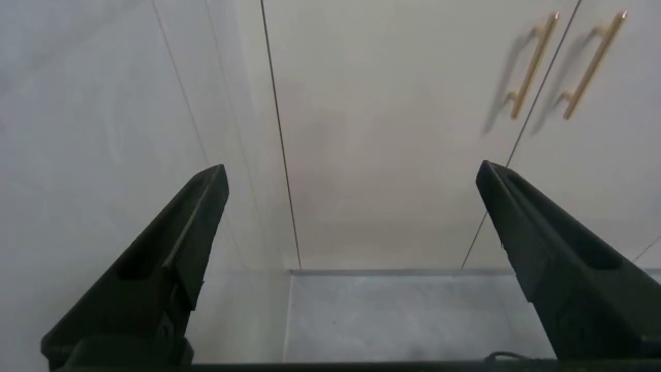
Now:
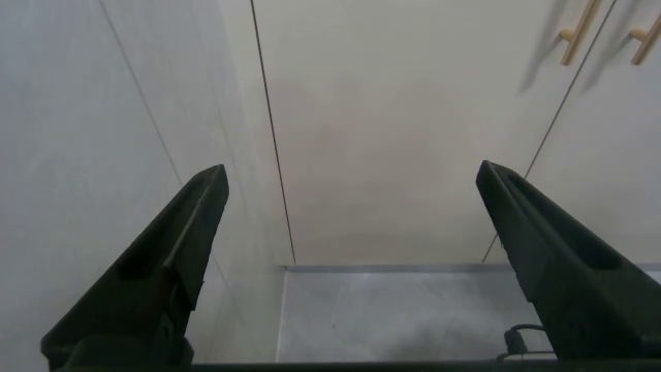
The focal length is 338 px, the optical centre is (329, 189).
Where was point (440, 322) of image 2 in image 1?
[426, 320]
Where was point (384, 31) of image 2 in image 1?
[373, 92]
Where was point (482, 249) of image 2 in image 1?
[462, 255]
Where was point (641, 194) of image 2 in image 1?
[589, 212]
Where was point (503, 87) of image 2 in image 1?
[468, 131]
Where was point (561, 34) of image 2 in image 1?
[509, 95]
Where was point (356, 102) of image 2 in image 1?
[352, 142]
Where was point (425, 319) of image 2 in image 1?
[412, 317]
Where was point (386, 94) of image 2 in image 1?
[376, 136]
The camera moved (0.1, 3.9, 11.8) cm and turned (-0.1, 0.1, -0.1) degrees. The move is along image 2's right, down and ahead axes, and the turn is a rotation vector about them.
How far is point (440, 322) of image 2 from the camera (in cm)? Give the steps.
In image 1: (426, 320)
Lens distortion: small
Without the rotation = (426, 320) rotated by (0.1, -0.1, 0.1) degrees = (425, 319)
Parallax in x = 425 - 440 = -15 px
Pixels from centre = 425 - 329 = 96 px
Depth = (focal length * move right - pixels from centre * move ahead) / parallax = (338 * 0.1 - 96 * 11.8) / (-15) = (33.8 - 1132.8) / (-15) = -1099 / (-15) = 73.3 cm
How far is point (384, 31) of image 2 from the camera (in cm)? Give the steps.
In image 1: (373, 92)
Lens distortion: small
Without the rotation = (373, 92) rotated by (0.1, -0.1, 0.1) degrees = (373, 91)
Parallax in y = 91 - 31 = 60 px
Pixels from centre = 91 - 189 = -98 px
Depth = (focal length * move down - pixels from centre * move ahead) / parallax = (338 * 3.9 - (-98) * 11.8) / 60 = (1318.2 - (-1156.4)) / 60 = 2474.6 / 60 = 41.2 cm
